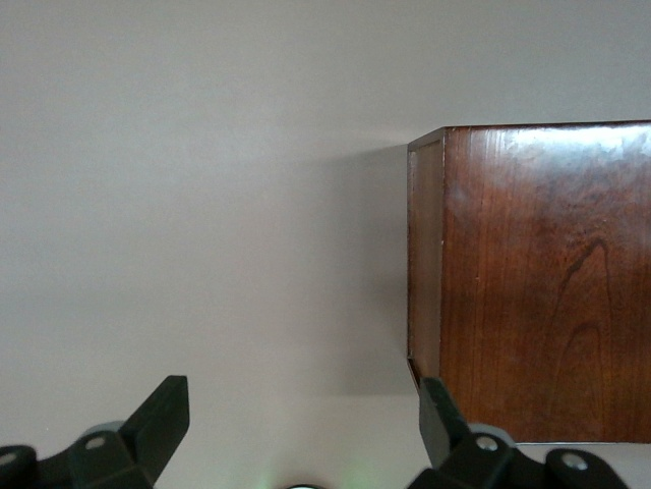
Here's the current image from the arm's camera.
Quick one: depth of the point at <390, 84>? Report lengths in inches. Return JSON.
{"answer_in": 22.5}
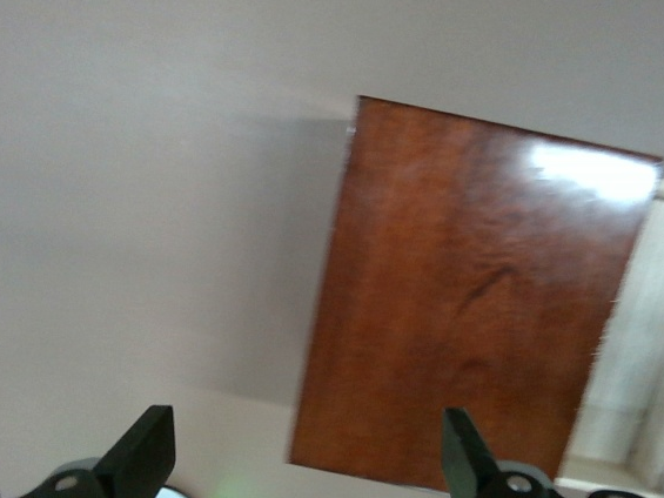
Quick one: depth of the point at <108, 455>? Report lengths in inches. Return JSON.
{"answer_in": 4.6}
